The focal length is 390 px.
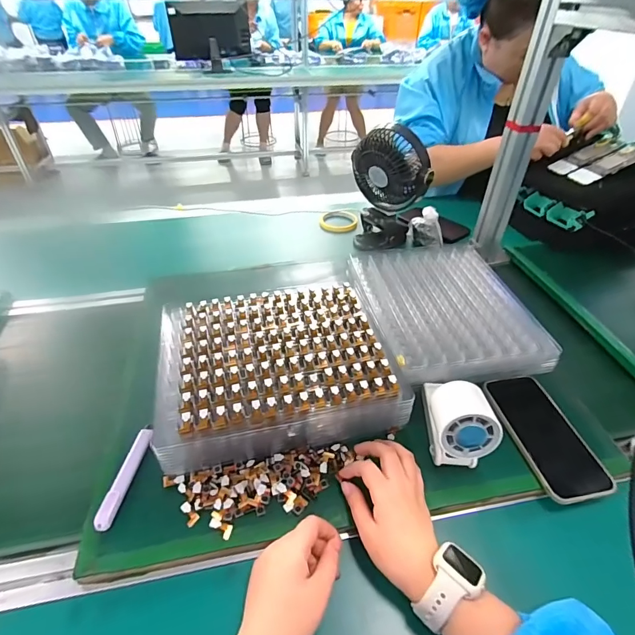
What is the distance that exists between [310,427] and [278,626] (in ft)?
0.622

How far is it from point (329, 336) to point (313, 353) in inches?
1.48

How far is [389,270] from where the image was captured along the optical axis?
67.1 centimetres

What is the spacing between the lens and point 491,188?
2.361 feet

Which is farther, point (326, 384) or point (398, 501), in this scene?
point (326, 384)

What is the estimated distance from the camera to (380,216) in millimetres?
805

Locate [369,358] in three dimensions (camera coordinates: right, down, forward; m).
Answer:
(0.064, 0.050, 0.473)

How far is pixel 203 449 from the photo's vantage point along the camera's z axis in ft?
1.454

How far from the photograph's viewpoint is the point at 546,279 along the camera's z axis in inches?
28.44

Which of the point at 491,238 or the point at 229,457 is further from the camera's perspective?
the point at 491,238

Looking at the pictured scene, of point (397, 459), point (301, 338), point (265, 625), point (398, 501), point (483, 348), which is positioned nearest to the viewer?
point (265, 625)

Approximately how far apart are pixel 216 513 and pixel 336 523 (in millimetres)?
123

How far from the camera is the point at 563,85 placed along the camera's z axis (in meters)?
1.052

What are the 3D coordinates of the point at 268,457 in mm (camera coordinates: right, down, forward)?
(-55, 159, 439)

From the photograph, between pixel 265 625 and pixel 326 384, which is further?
pixel 326 384

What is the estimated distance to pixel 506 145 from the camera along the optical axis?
0.663 metres

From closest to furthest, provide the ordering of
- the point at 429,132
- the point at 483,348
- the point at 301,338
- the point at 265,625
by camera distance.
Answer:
the point at 265,625
the point at 301,338
the point at 483,348
the point at 429,132

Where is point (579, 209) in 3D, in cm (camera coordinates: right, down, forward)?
(54.5, -22.5, 80.7)

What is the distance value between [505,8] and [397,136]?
42.7 cm

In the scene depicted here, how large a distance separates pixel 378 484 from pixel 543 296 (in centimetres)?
53.6

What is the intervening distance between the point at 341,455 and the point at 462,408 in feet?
0.479

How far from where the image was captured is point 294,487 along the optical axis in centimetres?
41.6

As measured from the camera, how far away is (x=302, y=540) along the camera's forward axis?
1.136 feet
